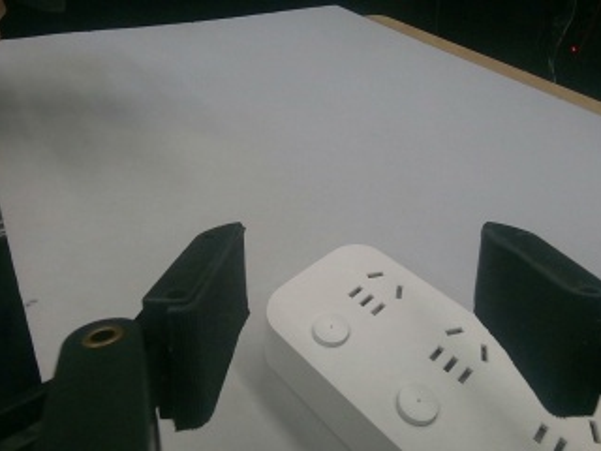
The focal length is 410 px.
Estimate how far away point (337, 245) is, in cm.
24.6
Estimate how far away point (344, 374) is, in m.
0.150
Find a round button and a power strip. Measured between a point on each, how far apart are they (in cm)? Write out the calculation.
Round button: at (417, 404), depth ~ 14.1 cm
Power strip: at (387, 356), depth ~ 15.7 cm
Offset in the image plane ~ 1.4 cm
Depth offset = 15.7 - 14.1 = 1.6 cm
Distance = sqrt(offset in the image plane**2 + depth offset**2) = sqrt(1.4**2 + 1.6**2) = 2.1 cm
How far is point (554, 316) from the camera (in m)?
0.075
